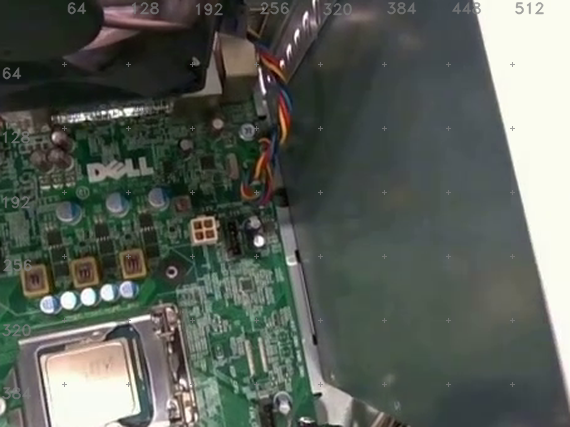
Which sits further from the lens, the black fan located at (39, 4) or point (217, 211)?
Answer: point (217, 211)
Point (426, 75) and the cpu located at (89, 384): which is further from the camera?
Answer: the cpu located at (89, 384)
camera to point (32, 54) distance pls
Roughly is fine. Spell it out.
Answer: thirteen centimetres
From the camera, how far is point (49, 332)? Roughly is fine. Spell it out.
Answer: nineteen centimetres
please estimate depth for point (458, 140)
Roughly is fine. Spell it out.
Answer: ten centimetres
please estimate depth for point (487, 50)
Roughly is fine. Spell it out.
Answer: nine centimetres
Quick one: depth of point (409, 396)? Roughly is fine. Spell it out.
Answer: fourteen centimetres
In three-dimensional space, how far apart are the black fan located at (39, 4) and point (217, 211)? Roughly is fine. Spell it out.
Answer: twelve centimetres
